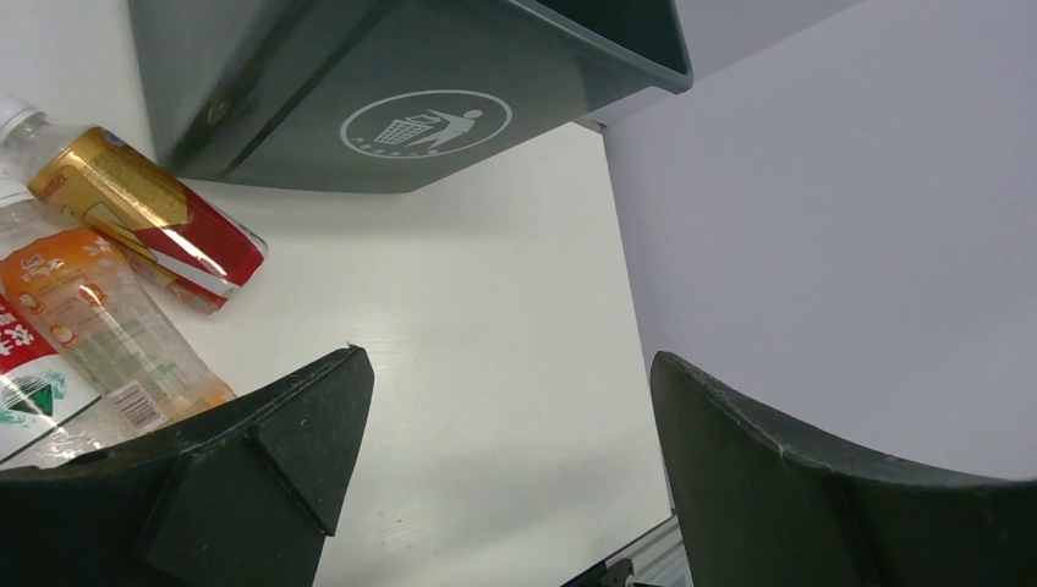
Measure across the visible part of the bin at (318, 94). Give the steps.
Actual size ≈ 38.2 cm
Opposite edges: (146, 96), (625, 96)
Apparent size = 625 - 146 = 479 px
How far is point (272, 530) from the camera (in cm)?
9.3
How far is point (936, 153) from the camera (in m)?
0.725
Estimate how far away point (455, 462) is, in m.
0.593
